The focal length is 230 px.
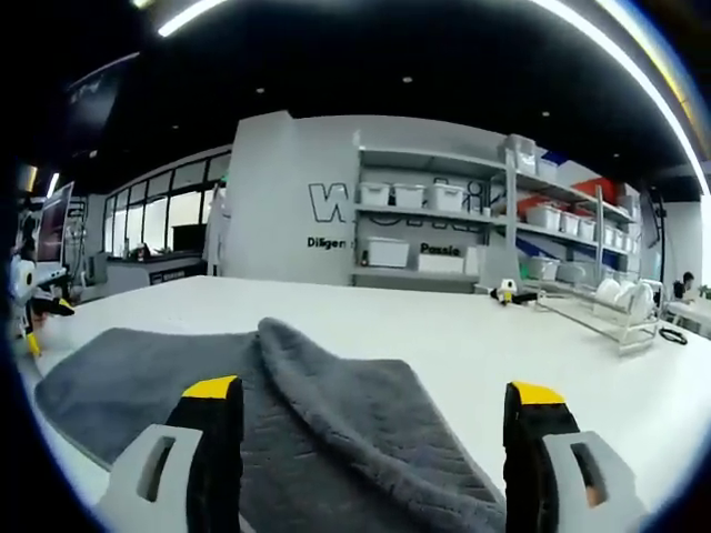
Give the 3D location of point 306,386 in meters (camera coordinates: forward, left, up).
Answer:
(0.249, 0.076, -0.130)

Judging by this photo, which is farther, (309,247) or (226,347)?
(309,247)

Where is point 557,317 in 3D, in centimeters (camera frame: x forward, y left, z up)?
(60.5, -64.0, -13.6)

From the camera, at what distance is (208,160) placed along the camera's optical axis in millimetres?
2946

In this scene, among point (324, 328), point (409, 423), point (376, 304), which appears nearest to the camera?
point (409, 423)

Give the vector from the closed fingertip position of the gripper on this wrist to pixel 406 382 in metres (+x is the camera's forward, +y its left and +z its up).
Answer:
(0.161, -0.037, -0.086)

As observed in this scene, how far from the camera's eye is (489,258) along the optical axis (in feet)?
6.081

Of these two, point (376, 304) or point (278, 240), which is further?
point (278, 240)

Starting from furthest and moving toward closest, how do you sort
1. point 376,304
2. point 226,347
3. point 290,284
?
1. point 290,284
2. point 376,304
3. point 226,347

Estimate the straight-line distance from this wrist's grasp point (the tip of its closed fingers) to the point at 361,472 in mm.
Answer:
92

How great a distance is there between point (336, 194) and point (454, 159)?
4.502 ft

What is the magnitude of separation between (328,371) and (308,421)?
11.9cm

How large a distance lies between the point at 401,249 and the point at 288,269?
1.352 m

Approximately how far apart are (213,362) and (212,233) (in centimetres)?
251.3

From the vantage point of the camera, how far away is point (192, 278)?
3.066ft

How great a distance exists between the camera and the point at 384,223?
8.503 feet

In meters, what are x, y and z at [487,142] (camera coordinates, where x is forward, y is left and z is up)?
(2.418, -1.534, 1.769)

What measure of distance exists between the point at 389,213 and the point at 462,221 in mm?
863

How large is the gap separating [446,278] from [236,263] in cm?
241.7

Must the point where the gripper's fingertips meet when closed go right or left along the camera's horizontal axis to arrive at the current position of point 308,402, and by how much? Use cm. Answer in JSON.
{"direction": "left", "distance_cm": 7.4}

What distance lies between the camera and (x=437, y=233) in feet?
8.469

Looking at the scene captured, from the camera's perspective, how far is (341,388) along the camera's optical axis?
26.9cm

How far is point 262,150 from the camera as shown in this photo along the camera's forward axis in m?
2.384

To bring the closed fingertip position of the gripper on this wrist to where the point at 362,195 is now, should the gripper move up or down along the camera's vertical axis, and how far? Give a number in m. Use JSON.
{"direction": "up", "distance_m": 0.822}

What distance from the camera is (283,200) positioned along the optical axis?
254.4cm

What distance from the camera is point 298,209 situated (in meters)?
2.580

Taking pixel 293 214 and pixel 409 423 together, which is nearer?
pixel 409 423
